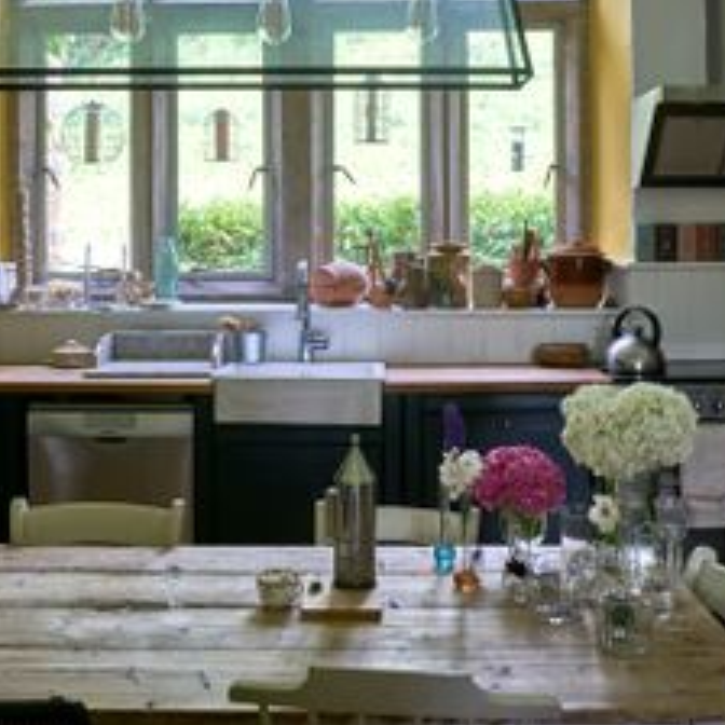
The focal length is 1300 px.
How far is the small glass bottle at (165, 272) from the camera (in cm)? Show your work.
Edges: (167, 235), (167, 301)
True span ≈ 27.5 cm
Apparent span = 301 - 235 = 66 px
Depth = focal length · true span / apparent span = 1300 · 27.5 / 66 = 541.7 cm
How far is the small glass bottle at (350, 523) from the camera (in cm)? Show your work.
Edges: (352, 436), (351, 591)
True span ≈ 30.5 cm
Apparent span = √((352 - 351)² + (591 - 436)²) = 155 px
Depth = focal length · true span / apparent span = 1300 · 30.5 / 155 = 255.8 cm
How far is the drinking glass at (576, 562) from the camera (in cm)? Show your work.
Edges: (578, 505), (578, 608)
True span ≈ 19.7 cm
Apparent span = 608 - 505 = 103 px
Depth = focal length · true span / apparent span = 1300 · 19.7 / 103 = 248.6 cm
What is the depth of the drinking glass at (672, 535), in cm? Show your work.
Edges: (672, 491), (672, 591)
True span ≈ 19.2 cm
Apparent span = 591 - 491 = 100 px
Depth = focal length · true span / apparent span = 1300 · 19.2 / 100 = 249.6 cm
